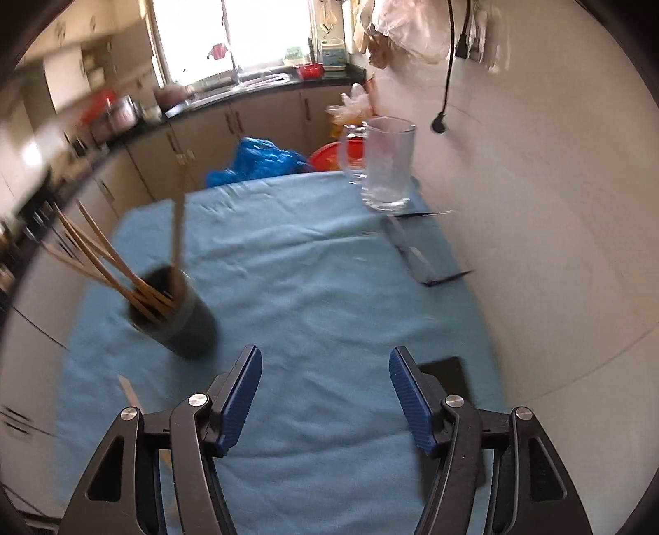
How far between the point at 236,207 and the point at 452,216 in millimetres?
495

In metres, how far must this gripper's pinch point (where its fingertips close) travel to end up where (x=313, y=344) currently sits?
0.163

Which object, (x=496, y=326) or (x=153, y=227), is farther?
(x=153, y=227)

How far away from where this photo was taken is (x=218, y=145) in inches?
46.49

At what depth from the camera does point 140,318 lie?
0.223 meters

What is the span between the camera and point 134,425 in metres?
0.054

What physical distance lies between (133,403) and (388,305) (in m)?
0.370

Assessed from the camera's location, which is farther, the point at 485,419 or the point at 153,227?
the point at 153,227

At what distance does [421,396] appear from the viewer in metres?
0.078

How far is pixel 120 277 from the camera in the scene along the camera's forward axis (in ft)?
1.219

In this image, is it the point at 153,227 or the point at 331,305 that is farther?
the point at 153,227

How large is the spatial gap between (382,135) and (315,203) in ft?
0.576

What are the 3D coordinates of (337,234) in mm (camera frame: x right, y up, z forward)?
(19, 78, 387)

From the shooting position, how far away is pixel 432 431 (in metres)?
0.064

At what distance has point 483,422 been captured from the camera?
64mm

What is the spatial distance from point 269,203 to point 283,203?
0.028 metres

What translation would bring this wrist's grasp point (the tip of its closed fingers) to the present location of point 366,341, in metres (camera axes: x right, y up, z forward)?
(0.047, -0.030, 0.157)

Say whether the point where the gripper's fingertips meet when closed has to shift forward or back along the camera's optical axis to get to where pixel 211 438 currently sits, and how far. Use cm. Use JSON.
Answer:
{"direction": "back", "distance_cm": 6.9}

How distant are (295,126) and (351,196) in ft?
3.331

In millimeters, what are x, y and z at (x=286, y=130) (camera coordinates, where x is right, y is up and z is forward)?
(-209, 835, 1176)

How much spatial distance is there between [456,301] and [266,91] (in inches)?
50.87

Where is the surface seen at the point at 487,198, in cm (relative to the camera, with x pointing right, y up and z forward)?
(31.2, 16.5, 39.5)

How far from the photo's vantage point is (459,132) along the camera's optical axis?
0.421 metres

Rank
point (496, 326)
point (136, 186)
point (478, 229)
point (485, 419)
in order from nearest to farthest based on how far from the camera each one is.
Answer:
point (485, 419)
point (496, 326)
point (478, 229)
point (136, 186)

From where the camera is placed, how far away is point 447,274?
33.1 centimetres

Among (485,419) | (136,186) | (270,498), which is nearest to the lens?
(485,419)

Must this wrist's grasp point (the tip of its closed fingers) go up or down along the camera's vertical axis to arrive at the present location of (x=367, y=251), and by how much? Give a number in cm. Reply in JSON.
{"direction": "up", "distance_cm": 8.4}
